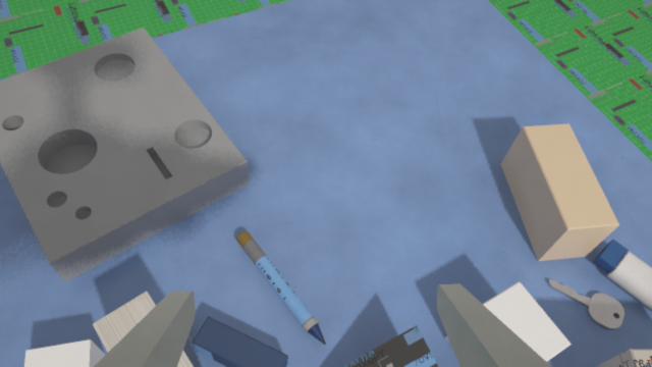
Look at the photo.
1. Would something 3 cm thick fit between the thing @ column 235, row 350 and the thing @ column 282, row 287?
no
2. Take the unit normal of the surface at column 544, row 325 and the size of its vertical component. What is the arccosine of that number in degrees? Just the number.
0
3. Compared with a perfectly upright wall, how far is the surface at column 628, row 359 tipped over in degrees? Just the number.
1
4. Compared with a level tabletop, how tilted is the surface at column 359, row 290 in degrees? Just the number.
0
